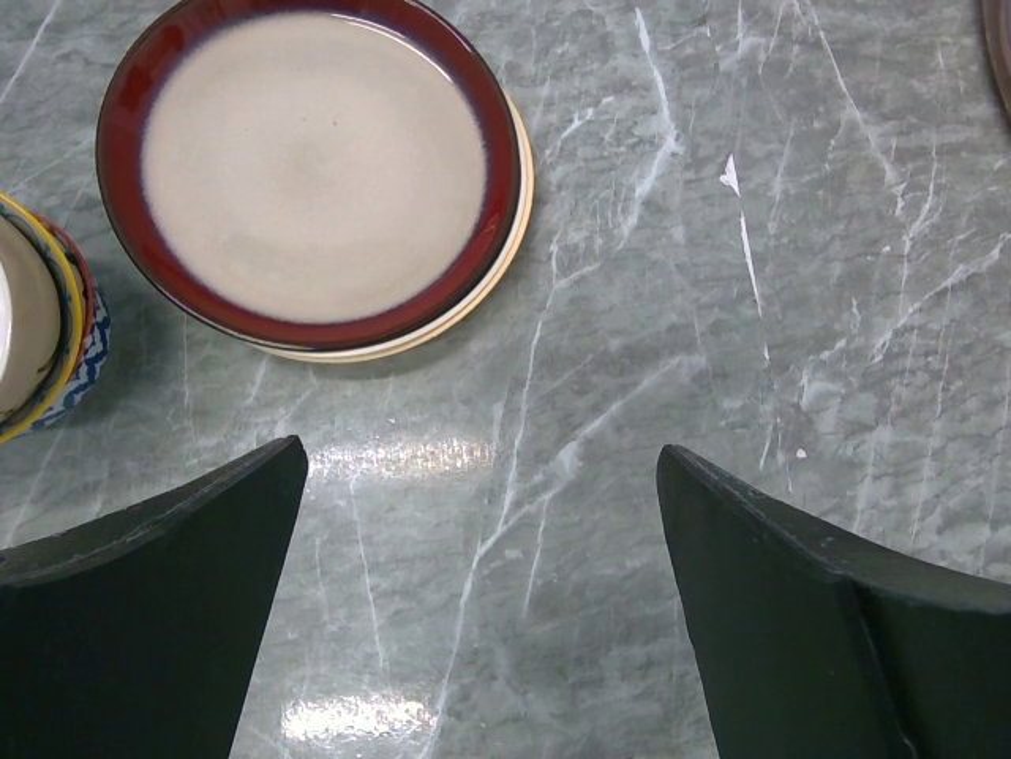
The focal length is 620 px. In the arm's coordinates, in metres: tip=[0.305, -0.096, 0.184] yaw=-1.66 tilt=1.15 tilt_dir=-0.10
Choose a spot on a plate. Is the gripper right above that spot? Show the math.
Plate: pixel (195, 30)
Spot straight below the gripper: (485, 506)
Gap right in the image ~ -0.152 m
Gap up in the image ~ 0.231 m
Image right, in the arm's axes = (cos(yaw), sin(yaw)) = (cos(-1.66), sin(-1.66)) = (-0.089, -0.996)
Image up, in the arm's axes = (-sin(yaw), cos(yaw)) = (0.996, -0.089)
Move = gap right * image right + gap up * image up = -0.152 * (-0.089, -0.996) + 0.231 * (0.996, -0.089) = (0.244, 0.131) m
Target = tip + move = (0.305, -0.096) + (0.244, 0.131) = (0.549, 0.035) m
Length of the move = sqrt(0.244**2 + 0.131**2) = 0.277 m
Lined up (within 0.02 m)? 0.277 >= 0.02, so no
